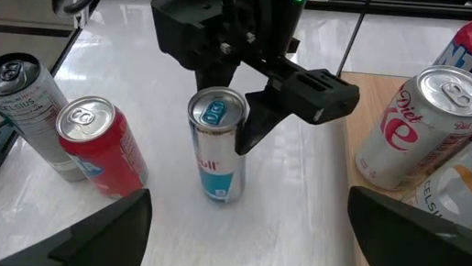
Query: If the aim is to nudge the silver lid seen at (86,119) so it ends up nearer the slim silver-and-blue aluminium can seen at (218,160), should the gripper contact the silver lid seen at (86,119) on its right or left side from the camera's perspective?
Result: Left.
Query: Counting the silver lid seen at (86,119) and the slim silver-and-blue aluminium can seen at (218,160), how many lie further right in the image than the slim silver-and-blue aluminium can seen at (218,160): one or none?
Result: None.
